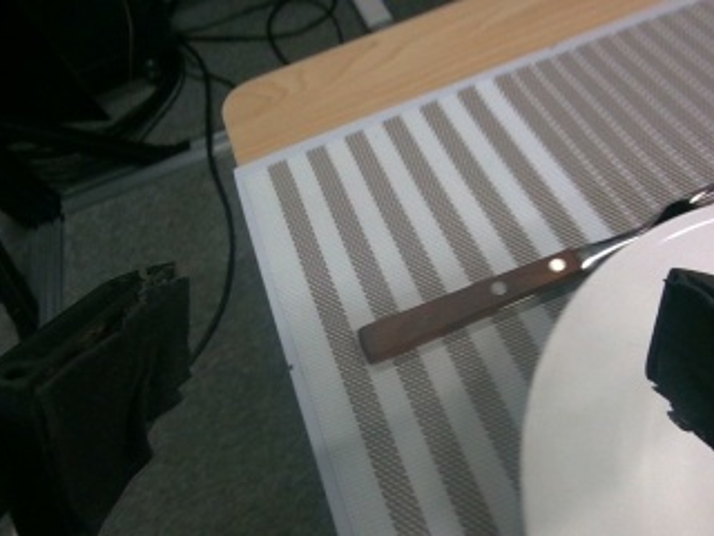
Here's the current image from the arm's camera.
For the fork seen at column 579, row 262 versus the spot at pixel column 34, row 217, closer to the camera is the fork seen at column 579, row 262.
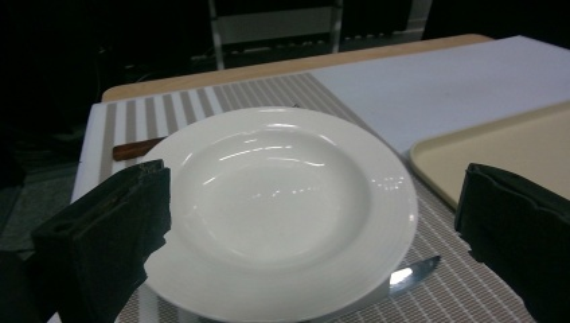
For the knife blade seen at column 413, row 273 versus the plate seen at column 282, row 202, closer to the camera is the knife blade.
